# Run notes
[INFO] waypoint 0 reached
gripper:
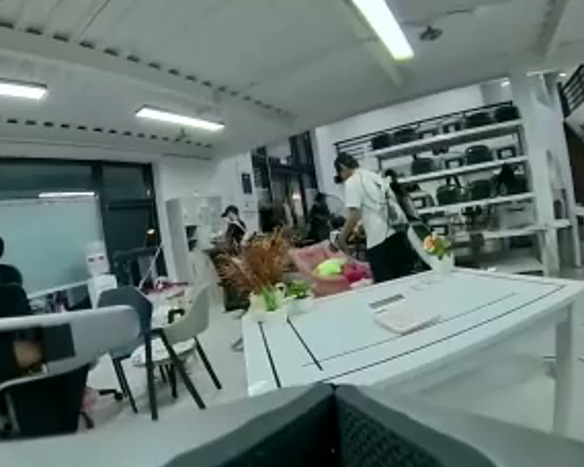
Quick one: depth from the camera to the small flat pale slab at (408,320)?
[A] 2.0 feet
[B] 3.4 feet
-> [A]
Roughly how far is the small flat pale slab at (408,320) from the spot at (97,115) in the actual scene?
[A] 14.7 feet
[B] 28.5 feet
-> [A]
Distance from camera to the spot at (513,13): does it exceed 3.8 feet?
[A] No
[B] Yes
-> [B]
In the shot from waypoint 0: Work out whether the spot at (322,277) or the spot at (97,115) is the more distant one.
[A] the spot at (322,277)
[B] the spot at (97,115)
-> [B]
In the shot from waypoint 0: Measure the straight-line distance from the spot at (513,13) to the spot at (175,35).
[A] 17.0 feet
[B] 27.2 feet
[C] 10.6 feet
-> [C]
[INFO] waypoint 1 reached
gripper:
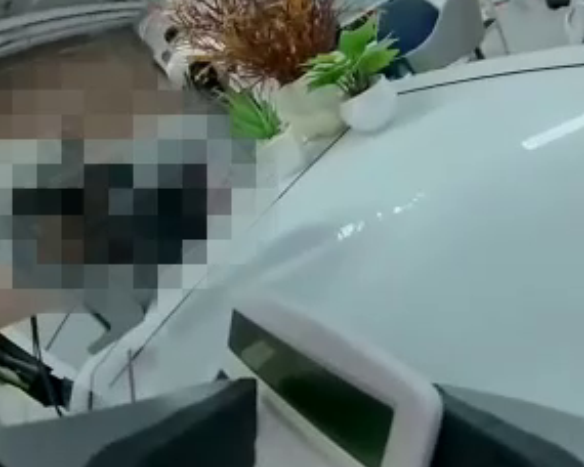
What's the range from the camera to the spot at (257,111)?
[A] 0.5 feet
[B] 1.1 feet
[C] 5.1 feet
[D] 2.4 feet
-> [B]
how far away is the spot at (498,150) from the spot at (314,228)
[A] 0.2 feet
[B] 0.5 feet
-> [B]
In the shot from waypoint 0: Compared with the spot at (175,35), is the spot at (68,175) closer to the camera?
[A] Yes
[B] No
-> [B]
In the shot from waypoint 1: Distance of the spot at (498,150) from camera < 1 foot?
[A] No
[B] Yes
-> [B]
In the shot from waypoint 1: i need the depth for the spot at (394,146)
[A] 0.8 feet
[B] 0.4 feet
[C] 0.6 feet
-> [A]
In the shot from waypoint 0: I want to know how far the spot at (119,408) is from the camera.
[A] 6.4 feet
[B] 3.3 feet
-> [A]
